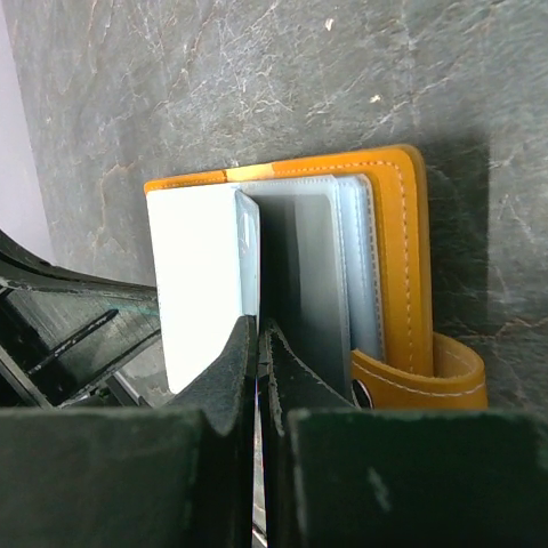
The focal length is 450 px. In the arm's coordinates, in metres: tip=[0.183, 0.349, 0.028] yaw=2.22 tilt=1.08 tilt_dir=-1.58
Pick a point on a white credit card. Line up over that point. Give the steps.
White credit card: at (206, 233)
Where the gripper would land: (300, 315)
Error right in the image ≈ -0.046 m
Error up in the image ≈ 0.024 m
Image right, in the arm's axes = (cos(yaw), sin(yaw)) = (cos(2.22), sin(2.22)) = (-0.605, 0.797)
Image up, in the arm's axes = (-sin(yaw), cos(yaw)) = (-0.797, -0.605)
Move = error right · image right + error up · image up = -0.046 · (-0.605, 0.797) + 0.024 · (-0.797, -0.605) = (0.009, -0.051) m
New position = tip + move = (0.183, 0.349) + (0.009, -0.051) = (0.192, 0.298) m
Distance to move = √(0.009² + (-0.051)²) = 0.052 m
Lined up already (within 0.02 m)? 0.052 ≥ 0.02, so no
